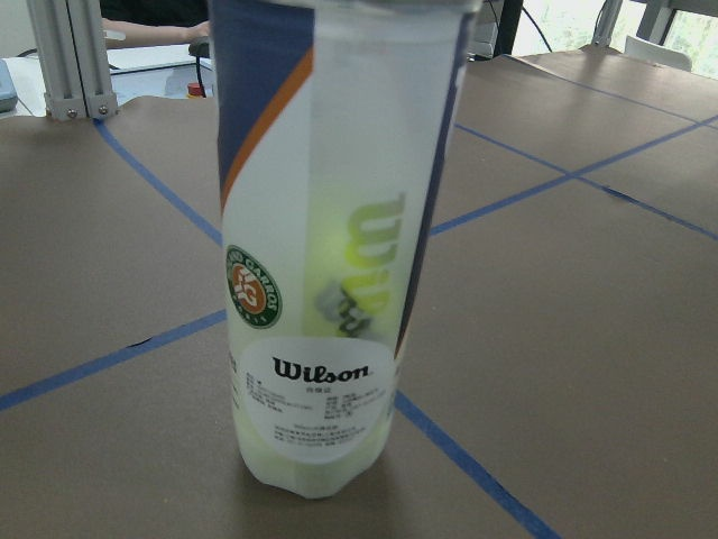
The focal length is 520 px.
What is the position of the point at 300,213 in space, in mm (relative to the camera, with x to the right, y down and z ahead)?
(-17, -17, 154)

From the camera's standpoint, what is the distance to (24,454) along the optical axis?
24.5 cm

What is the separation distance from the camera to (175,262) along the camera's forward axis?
38.1 centimetres

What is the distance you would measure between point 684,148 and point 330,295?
725mm

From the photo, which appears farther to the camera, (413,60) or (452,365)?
(452,365)

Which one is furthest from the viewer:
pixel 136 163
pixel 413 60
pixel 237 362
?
pixel 136 163

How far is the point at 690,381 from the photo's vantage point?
333 mm

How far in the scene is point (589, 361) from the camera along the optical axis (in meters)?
0.34

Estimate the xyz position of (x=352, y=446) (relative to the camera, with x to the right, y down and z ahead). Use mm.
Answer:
(-3, 74, 219)

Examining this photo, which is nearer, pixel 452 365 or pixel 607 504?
pixel 607 504

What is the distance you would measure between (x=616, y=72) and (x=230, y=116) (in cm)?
111.4

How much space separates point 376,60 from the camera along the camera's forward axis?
0.13 m

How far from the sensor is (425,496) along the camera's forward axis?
0.813 ft

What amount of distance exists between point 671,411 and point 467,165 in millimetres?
346

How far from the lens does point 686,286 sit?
424 millimetres

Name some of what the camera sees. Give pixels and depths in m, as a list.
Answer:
- holder (325, 280): 0.167 m

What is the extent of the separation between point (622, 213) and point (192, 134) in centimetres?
46.0

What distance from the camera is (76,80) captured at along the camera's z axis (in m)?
0.55
